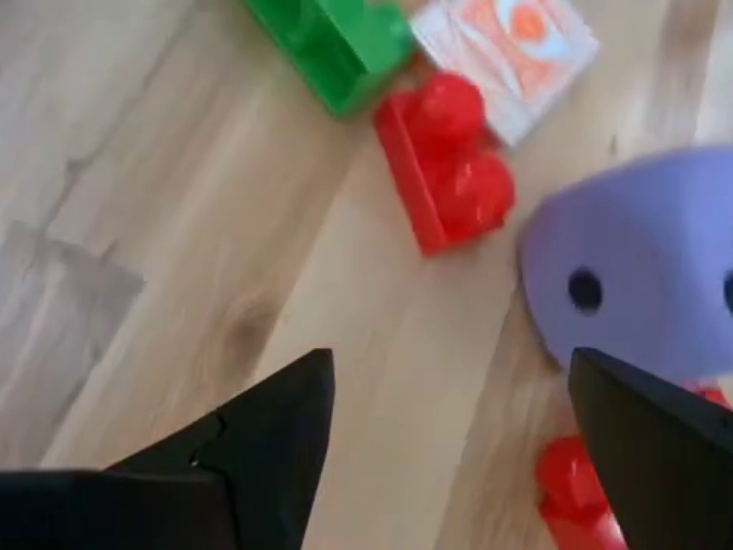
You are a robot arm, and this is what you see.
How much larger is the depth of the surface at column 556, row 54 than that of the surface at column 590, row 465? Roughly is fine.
45 millimeters

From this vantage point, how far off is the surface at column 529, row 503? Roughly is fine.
196 millimeters

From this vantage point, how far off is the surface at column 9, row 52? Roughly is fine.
167 millimeters

